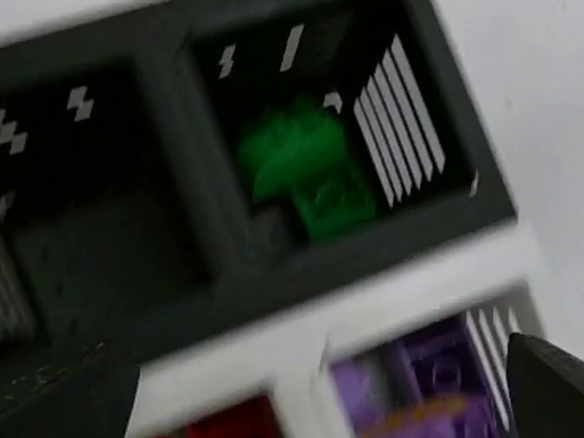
| pixel x=576, y=46 z distance from camera | 37cm |
| depth of pixel x=439, y=394 | 26cm |
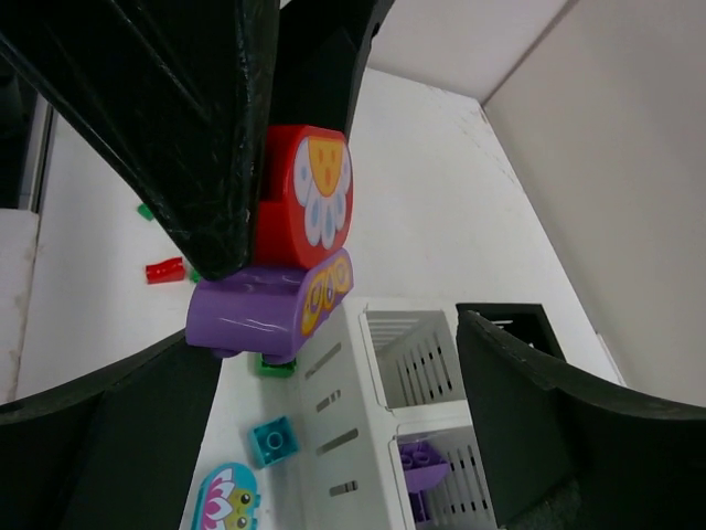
| pixel x=320, y=362 z distance from camera | 35cm |
| depth of pixel x=621, y=332 | 65cm |
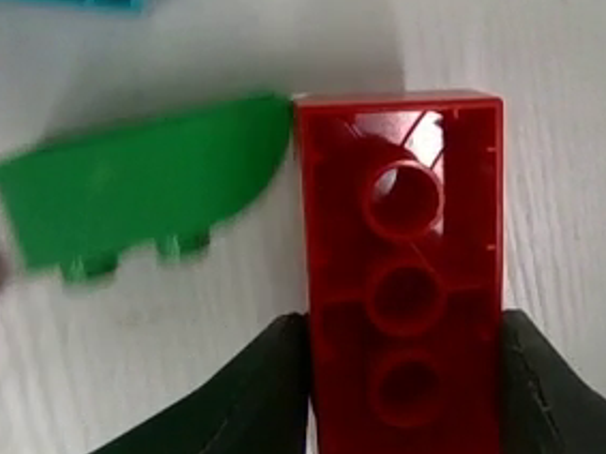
| pixel x=255, y=7 z distance from camera | 17cm |
| depth of pixel x=198, y=202 | 14cm |
